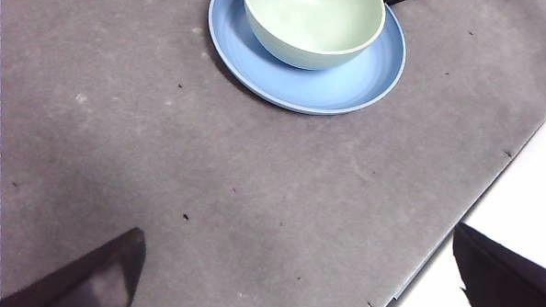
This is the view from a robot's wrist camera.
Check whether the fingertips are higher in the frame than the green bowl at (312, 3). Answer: No.
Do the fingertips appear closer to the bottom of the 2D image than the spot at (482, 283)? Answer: No.
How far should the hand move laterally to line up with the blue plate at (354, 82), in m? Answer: 0.053 metres to the right, roughly.
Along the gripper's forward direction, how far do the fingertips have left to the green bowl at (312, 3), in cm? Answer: 37.0 centimetres in the pointing direction.
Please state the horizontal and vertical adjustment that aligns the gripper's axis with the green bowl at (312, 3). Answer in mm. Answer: It's 12 millimetres to the right and 49 millimetres up.
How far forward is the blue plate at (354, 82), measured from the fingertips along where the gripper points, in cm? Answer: I'd say 30.8 centimetres.
